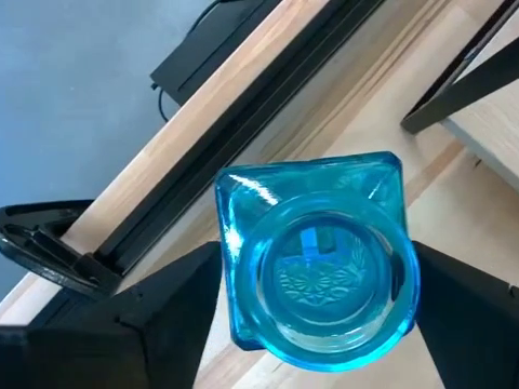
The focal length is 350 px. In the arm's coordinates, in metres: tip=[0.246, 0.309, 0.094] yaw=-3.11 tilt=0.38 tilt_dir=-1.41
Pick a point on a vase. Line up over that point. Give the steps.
Vase: at (316, 269)
Where the gripper would land: (316, 258)
Gap right in the image ≈ -0.001 m
Gap up in the image ≈ 0.001 m
Image right, in the arm's axes = (cos(yaw), sin(yaw)) = (cos(-3.11), sin(-3.11)) = (-1.000, -0.032)
Image up, in the arm's axes = (-sin(yaw), cos(yaw)) = (0.032, -1.000)
Move = gap right × image right + gap up × image up = -0.001 × (-1.000, -0.032) + 0.001 × (0.032, -1.000) = (0.001, -0.001) m
Goal = tip + move = (0.246, 0.309) + (0.001, -0.001) = (0.247, 0.308) m
Distance to move = √(0.001² + (-0.001)²) = 0.001 m
Lined up already (within 0.02 m)? 0.001 < 0.02, so yes
